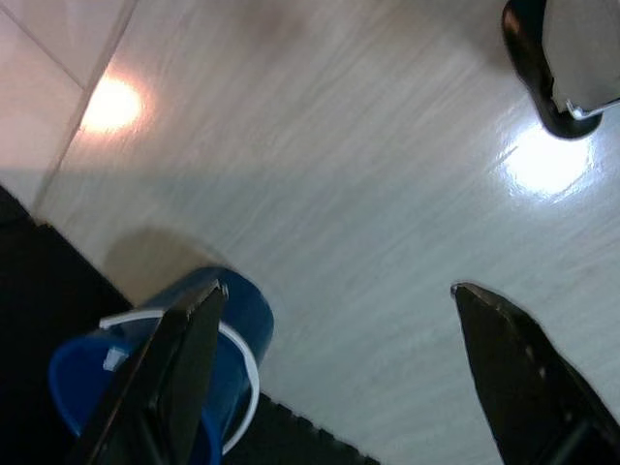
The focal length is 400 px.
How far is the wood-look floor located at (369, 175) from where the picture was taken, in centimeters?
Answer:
52.7
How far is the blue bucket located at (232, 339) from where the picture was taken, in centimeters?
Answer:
50.2
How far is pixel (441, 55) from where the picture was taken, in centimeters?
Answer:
45.6
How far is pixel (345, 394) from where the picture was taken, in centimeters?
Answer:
66.6
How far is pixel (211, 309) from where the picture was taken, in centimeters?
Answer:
9.9
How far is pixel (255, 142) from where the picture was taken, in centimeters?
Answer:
55.1
